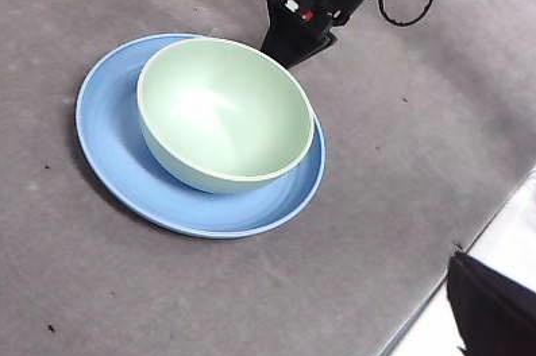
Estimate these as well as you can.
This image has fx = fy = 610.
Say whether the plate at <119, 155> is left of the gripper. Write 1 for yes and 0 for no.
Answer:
1
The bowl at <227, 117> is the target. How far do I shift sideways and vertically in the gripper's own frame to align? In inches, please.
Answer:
0.1 in right, 4.0 in down
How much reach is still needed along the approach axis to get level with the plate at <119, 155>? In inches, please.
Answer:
around 12.7 in
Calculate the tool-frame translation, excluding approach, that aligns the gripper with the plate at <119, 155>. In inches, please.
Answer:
3.1 in left, 4.4 in down
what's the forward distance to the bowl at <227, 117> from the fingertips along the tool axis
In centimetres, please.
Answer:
around 37.9 cm
